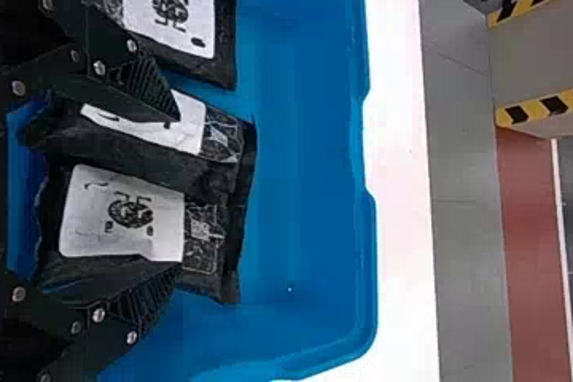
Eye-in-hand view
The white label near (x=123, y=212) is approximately 45 mm in width.
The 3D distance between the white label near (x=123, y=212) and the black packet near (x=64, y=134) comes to 51 mm.
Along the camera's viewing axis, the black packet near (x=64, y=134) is 179 mm out.
